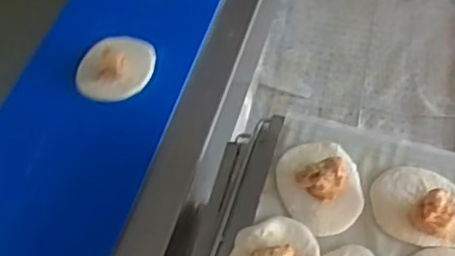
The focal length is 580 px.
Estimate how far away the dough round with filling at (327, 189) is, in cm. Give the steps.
Endpoints: (319, 142), (319, 236)
Actual size ≈ 9.1 cm
Apparent size = 236 - 142 = 94 px
Depth = focal length · actual size / apparent size = 580 · 9.1 / 94 = 56.1 cm
